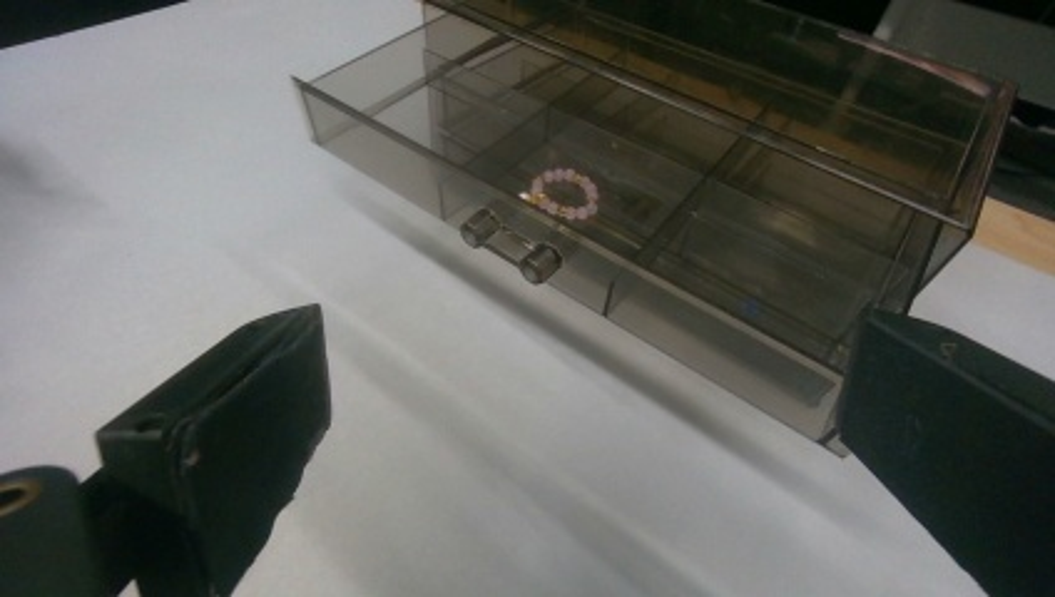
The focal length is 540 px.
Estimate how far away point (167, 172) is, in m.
0.32
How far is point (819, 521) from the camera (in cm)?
20.7
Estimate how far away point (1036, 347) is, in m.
0.27
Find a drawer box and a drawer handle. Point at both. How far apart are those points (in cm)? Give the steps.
Drawer box: at (762, 152), depth ≈ 19.3 cm
Drawer handle: at (536, 257), depth ≈ 17.0 cm
Gap in the image plane ≈ 9.0 cm
Depth gap = 19.3 - 17.0 = 2.3 cm
Total distance = sqrt(gap in the image plane^2 + depth gap^2) = sqrt(9.0^2 + 2.3^2) = 9.3 cm
